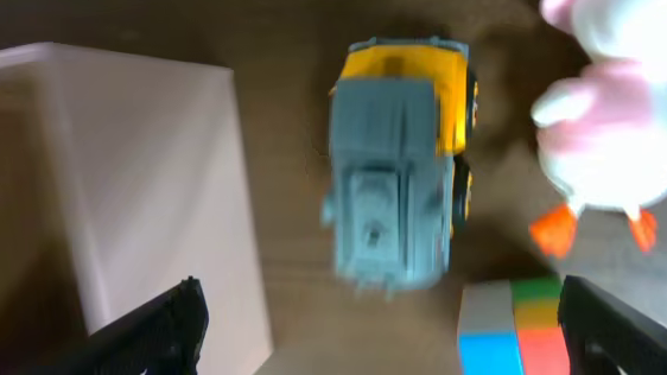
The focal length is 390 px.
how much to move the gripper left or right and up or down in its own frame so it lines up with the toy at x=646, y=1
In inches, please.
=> It's 3.6 in to the right and 2.6 in up.
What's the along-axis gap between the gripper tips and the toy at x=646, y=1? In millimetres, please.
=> 67 mm more.
